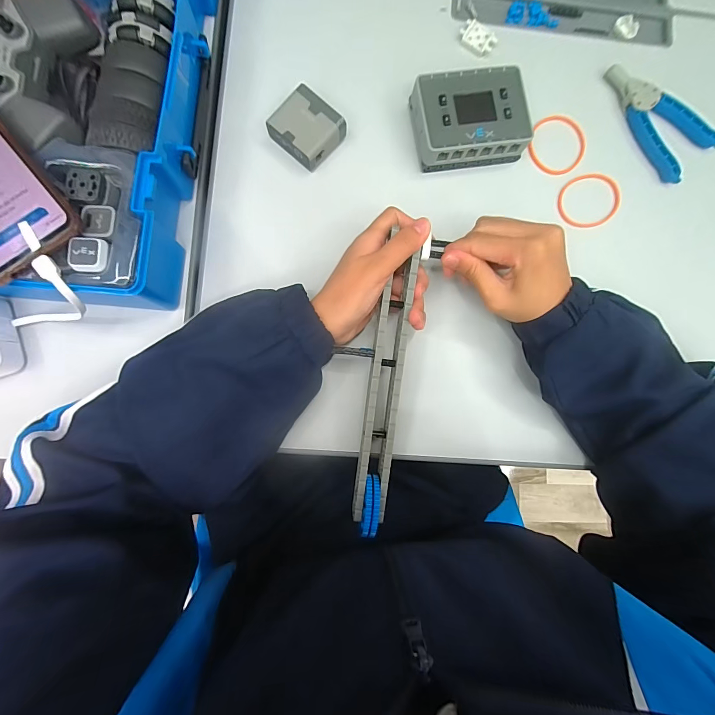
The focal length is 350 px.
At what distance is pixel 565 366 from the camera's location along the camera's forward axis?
0.28 meters

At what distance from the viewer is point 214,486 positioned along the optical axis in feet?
0.89

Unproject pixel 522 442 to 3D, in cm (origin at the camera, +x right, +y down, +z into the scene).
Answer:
(15.9, 8.2, 33.3)

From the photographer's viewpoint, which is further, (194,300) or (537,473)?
(537,473)

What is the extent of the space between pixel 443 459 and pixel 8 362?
0.38 m

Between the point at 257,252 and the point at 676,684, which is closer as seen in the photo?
the point at 676,684

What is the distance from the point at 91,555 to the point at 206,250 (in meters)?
0.25

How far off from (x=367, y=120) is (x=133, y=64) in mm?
199

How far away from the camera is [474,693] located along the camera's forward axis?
0.13 meters

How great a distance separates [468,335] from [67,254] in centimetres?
32.6

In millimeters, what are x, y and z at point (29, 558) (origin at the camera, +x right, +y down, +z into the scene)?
(-182, 111, 191)

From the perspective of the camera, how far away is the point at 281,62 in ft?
1.13

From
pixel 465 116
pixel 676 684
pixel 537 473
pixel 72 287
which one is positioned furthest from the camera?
pixel 537 473

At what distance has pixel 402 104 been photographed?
345 millimetres

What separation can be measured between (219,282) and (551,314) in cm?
29.1

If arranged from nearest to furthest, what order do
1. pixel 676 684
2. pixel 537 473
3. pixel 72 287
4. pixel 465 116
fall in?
pixel 676 684, pixel 72 287, pixel 465 116, pixel 537 473

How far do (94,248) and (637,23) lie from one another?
566mm

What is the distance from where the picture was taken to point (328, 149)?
32.6cm

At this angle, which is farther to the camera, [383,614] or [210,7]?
[210,7]

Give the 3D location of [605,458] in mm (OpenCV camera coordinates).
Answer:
(221, 90, 307)

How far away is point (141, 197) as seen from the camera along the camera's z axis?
256 millimetres

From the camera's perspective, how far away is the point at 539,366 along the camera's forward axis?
0.29m

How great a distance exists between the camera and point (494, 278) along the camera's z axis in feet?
0.91
